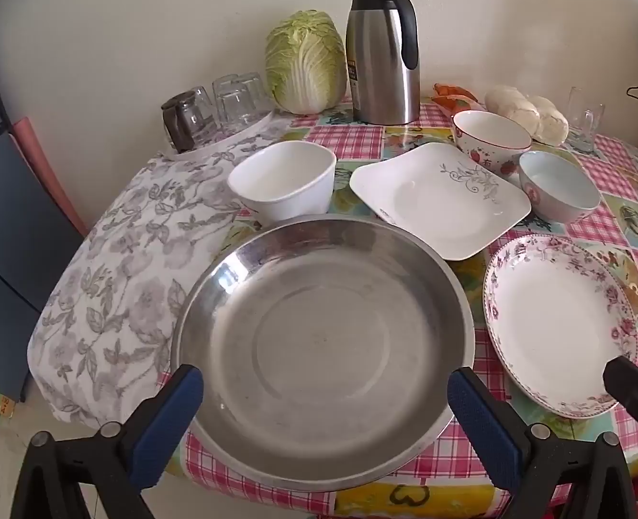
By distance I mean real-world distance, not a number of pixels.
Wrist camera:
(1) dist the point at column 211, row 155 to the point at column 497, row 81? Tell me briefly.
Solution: roughly 651 mm
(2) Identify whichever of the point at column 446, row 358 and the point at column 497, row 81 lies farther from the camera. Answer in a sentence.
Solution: That's the point at column 497, row 81.
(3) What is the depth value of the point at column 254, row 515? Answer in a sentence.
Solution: It's 534 mm away.
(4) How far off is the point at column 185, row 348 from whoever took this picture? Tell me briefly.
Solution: Depth: 217 mm.
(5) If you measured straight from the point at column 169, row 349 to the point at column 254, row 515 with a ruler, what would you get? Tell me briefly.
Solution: Estimated: 640 mm.
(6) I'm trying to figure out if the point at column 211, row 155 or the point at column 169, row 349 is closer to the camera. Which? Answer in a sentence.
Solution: It looks like the point at column 169, row 349 is nearer.
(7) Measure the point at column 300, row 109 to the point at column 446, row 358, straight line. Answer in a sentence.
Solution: It's about 491 mm.
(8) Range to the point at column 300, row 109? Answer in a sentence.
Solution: I'd say 505 mm.
